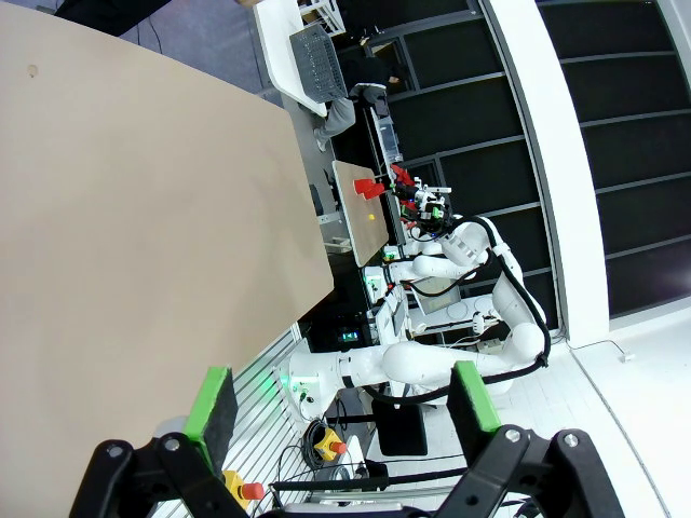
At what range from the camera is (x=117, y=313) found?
1.393 feet

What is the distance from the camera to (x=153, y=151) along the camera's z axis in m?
0.540

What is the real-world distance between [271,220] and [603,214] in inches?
139.63

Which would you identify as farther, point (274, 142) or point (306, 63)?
point (306, 63)

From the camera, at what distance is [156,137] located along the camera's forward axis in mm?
550

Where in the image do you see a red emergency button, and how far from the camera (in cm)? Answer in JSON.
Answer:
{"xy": [252, 492], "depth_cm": 64.8}

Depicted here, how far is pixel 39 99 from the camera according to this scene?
0.333m

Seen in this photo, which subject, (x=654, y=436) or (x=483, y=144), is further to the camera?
(x=483, y=144)

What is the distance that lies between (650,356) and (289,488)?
136.37 inches

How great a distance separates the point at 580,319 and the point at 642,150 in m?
1.839

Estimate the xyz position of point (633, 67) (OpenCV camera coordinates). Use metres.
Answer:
(2.860, -1.959, 2.753)

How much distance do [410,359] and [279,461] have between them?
1.444ft

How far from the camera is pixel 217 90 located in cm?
76.2

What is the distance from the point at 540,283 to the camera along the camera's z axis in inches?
143.59

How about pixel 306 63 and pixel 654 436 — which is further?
pixel 654 436

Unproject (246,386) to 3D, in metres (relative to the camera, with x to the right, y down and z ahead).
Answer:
(-0.235, 0.293, 0.893)

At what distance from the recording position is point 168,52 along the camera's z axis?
6.202ft

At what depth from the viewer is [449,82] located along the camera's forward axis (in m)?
3.343
